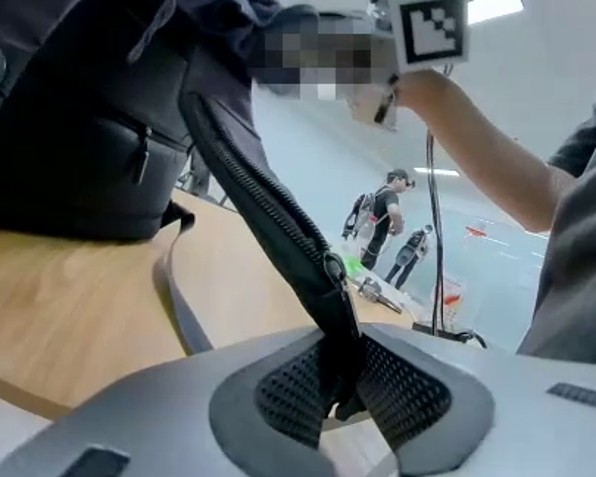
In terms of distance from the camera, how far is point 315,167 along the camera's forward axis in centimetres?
504.4

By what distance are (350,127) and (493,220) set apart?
13.612 feet

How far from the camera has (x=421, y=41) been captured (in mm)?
117

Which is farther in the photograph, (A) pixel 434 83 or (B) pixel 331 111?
(B) pixel 331 111

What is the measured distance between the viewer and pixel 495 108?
7.860 feet

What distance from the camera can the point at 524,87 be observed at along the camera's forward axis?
5.438 ft

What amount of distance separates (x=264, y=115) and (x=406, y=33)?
491.3cm

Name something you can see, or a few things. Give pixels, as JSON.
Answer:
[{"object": "strap", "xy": [272, 209]}, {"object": "backpack", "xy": [47, 105]}]

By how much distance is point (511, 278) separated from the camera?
10.827 feet

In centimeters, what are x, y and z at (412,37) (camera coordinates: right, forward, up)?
(8.1, 11.6, 15.5)

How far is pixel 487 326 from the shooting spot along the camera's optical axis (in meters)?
3.507

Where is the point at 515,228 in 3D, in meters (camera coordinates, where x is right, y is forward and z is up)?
(4.626, 3.404, 0.093)

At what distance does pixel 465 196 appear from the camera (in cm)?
457.8

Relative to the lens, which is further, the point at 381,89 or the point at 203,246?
the point at 203,246

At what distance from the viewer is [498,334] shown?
3277mm

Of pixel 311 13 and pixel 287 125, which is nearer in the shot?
pixel 311 13

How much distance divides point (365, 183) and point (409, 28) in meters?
5.963

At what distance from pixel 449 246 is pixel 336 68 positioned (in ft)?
18.930
